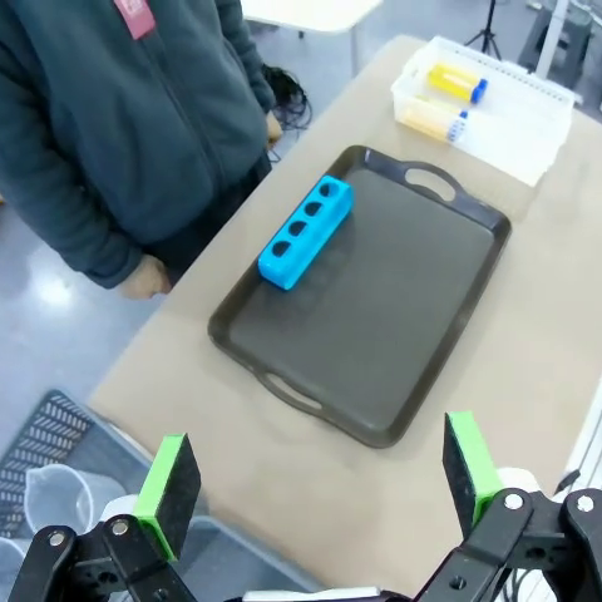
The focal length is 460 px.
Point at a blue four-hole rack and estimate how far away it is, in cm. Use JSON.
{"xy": [305, 231], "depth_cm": 59.9}
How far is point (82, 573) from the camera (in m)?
0.087
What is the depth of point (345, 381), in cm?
56.7
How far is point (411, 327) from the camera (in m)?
0.585
